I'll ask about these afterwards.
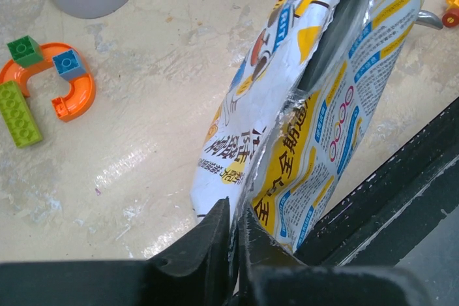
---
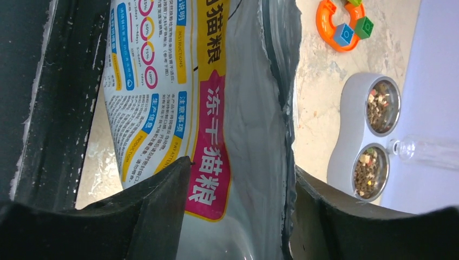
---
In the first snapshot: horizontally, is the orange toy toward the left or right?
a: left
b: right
a: left
